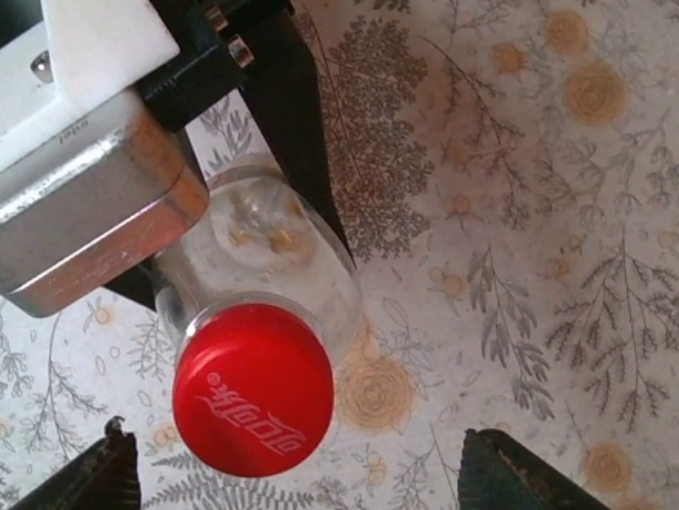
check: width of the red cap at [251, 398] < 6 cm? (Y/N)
Y
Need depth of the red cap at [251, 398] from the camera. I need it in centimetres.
Maybe 10.4 cm.
